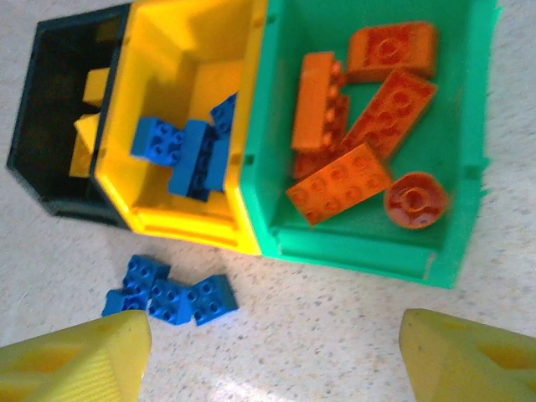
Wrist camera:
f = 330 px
With the camera's leftward direction counted as positive, is the sideways correction the gripper needs to line up with the blue lego near (157, 142) positive or negative? Answer: positive
Looking through the wrist camera, on which side of the gripper would you not find the blue lego near (157, 142): right or left? Answer: right
To blur out the part of the green container near (360, 239) for privacy, which half of the image should I blur, left or right? Answer: right
